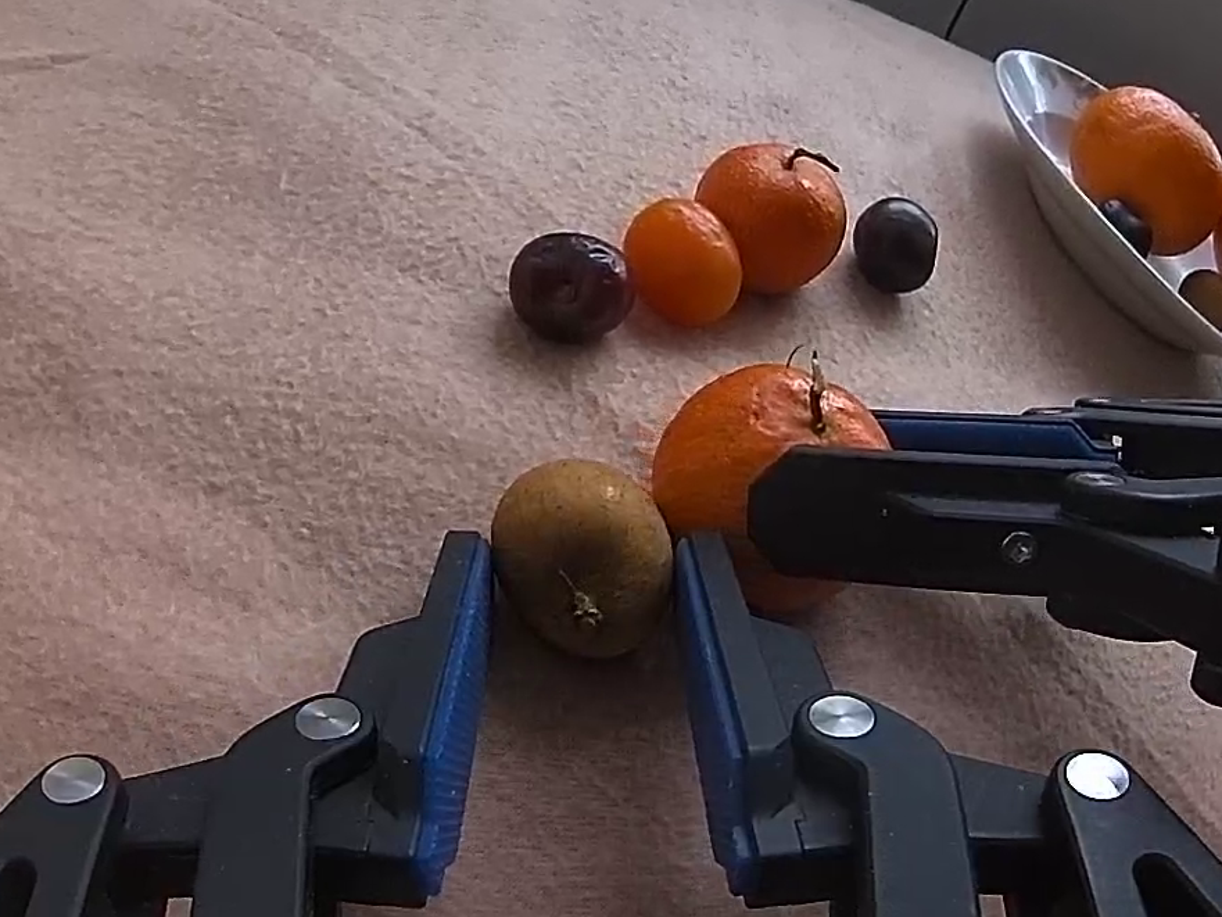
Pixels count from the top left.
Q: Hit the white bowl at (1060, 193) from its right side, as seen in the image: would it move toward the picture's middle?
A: yes
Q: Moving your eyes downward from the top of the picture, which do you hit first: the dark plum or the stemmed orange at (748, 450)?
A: the dark plum
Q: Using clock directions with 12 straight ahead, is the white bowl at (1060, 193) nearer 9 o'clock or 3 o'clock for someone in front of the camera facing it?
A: 9 o'clock
